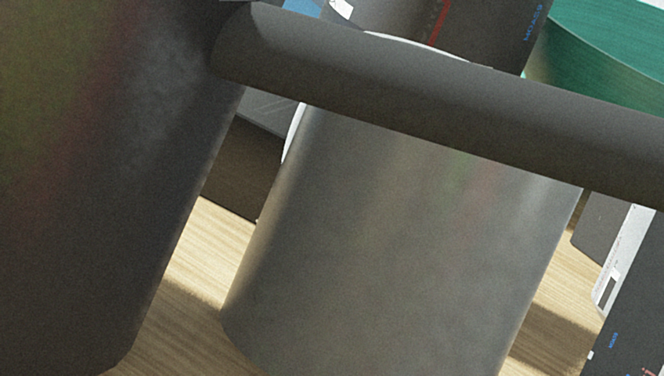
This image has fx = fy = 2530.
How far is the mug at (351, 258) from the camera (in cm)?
75.7
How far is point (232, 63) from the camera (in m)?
0.65
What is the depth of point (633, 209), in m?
0.92
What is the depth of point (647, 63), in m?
1.20
